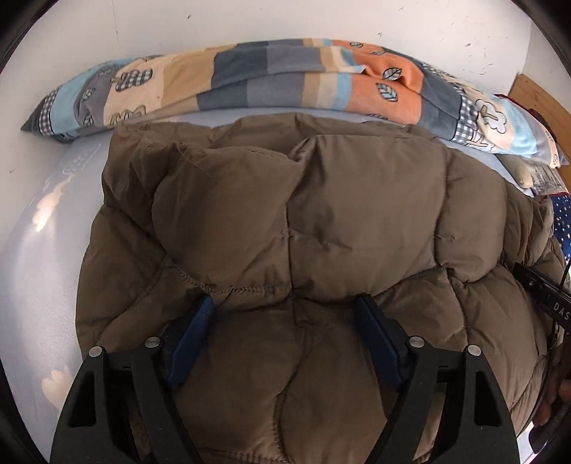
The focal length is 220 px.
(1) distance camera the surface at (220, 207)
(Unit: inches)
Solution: 3.7 inches
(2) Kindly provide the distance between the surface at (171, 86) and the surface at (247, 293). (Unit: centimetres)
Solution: 47.2 centimetres
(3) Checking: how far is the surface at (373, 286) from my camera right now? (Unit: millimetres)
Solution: 114 millimetres
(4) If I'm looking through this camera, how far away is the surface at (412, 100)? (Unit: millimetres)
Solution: 346 millimetres
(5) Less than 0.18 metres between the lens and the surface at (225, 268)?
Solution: yes
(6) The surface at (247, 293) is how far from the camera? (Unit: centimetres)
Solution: 11.0 centimetres
